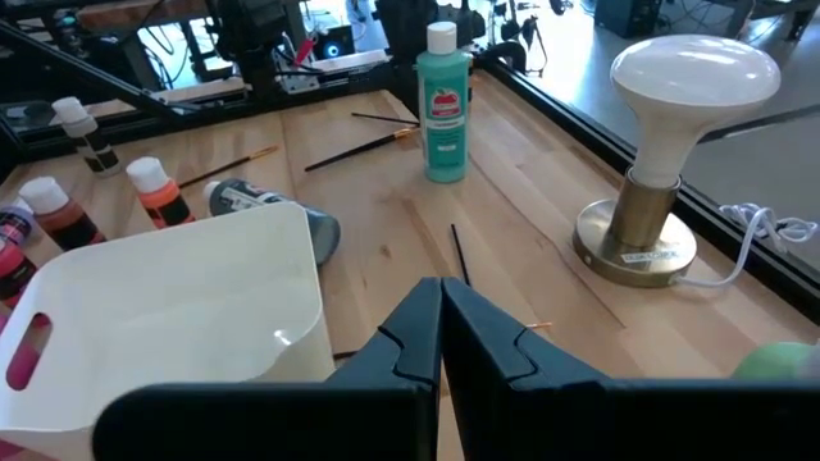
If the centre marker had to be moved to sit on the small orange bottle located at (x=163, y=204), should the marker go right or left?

left

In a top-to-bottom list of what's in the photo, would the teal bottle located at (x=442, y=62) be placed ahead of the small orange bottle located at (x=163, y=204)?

yes

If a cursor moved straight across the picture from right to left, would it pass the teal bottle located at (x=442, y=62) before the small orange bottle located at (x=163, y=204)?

yes

